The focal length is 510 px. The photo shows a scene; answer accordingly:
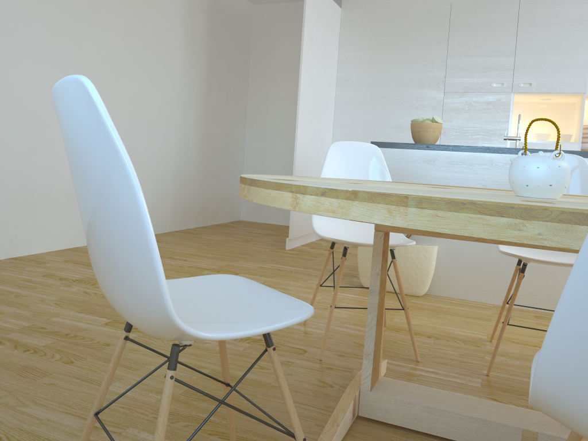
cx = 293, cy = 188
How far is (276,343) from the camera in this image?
2.17 meters

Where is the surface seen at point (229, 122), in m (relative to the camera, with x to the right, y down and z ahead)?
(-0.77, -0.79, 6.02)

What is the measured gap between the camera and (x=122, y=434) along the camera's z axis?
140cm

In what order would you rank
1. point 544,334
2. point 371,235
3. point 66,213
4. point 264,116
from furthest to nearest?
point 264,116 > point 66,213 > point 544,334 > point 371,235

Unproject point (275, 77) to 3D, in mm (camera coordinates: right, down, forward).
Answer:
(-222, -1367, 6246)

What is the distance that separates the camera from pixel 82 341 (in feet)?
6.73

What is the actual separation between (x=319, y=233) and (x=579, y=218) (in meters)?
1.42

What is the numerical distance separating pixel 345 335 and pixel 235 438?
3.36 feet

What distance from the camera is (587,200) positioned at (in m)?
1.37

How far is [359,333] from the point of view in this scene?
2372 mm

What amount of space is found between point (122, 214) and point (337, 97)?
466cm

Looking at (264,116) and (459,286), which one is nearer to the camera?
(459,286)

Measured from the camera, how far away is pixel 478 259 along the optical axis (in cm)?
311

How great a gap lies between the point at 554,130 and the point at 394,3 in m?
2.03

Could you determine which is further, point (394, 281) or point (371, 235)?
point (394, 281)

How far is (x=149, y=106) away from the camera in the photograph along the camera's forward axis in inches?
184

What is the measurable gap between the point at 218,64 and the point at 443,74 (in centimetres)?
244

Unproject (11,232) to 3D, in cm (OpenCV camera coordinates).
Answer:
(-193, 30, 346)

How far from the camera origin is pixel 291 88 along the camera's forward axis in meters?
6.17

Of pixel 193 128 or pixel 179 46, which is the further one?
pixel 193 128

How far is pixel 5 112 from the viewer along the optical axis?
3352mm

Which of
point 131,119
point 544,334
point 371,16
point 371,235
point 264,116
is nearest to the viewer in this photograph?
point 371,235

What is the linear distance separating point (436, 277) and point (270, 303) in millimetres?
2313
